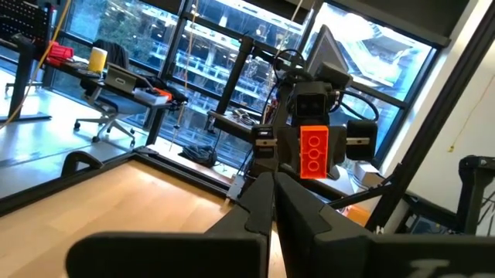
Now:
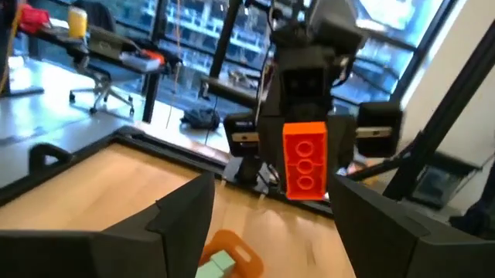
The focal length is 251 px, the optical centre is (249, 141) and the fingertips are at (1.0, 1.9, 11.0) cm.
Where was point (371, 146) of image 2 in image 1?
[356, 152]
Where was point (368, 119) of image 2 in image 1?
[354, 129]
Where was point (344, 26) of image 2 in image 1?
[339, 70]
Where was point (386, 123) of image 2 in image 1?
[366, 135]
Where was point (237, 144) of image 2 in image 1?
[258, 148]
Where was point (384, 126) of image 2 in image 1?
[364, 137]
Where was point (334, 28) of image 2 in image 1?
[331, 70]
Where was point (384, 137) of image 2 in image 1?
[364, 144]
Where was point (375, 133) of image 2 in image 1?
[358, 141]
